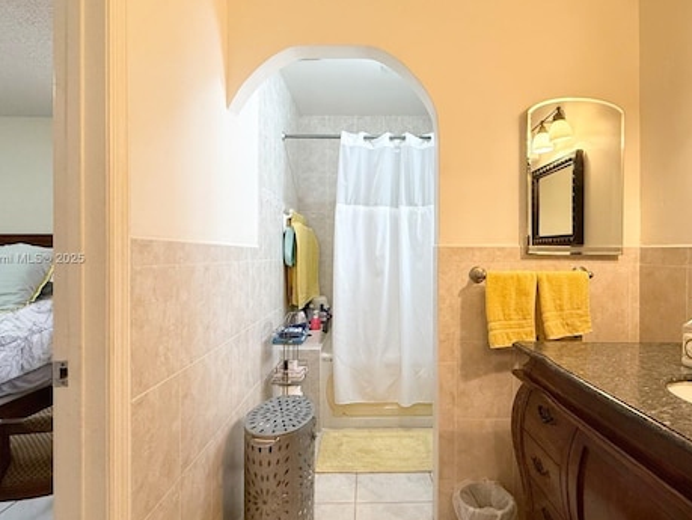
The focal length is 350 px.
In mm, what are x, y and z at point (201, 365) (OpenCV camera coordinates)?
(-488, 365, 1262)

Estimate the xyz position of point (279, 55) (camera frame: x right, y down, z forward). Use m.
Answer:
(-0.26, -0.84, 1.46)

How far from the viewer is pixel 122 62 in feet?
2.83

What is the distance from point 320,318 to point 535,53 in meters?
2.19

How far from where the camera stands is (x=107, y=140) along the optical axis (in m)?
0.84

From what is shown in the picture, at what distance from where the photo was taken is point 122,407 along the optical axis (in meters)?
0.87

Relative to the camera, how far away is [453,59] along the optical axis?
141 cm

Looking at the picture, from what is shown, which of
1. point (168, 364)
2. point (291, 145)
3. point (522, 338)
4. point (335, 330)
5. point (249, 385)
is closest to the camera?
point (168, 364)

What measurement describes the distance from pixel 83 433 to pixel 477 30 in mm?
1835

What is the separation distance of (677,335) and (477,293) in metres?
0.71

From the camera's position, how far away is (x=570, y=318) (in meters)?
1.28

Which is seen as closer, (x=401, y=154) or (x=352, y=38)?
(x=352, y=38)

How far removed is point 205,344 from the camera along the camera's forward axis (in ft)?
4.25

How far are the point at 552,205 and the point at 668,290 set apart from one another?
51 cm

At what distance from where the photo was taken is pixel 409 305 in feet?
8.15

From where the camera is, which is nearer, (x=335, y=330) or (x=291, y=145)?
(x=335, y=330)

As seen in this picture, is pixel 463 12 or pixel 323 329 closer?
pixel 463 12

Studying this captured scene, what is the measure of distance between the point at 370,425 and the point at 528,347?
167 centimetres

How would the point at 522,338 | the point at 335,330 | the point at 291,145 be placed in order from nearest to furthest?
the point at 522,338 < the point at 335,330 < the point at 291,145

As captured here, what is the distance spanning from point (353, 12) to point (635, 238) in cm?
148

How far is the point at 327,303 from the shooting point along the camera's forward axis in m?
3.09

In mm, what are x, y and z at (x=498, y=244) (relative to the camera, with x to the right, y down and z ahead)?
(635, -62, 1396)

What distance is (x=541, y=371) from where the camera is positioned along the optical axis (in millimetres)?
986
